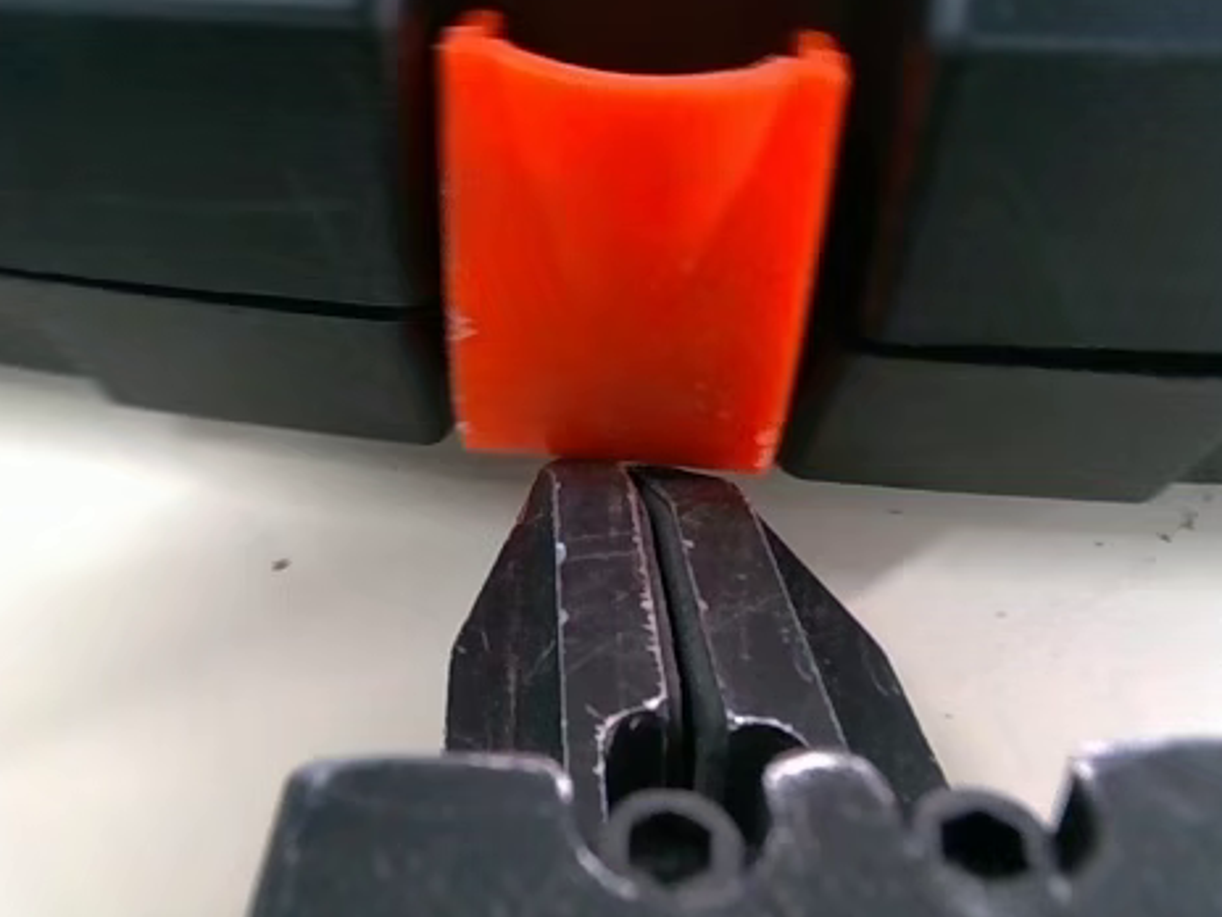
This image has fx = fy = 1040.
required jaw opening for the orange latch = 1.1in
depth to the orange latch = 2.8in
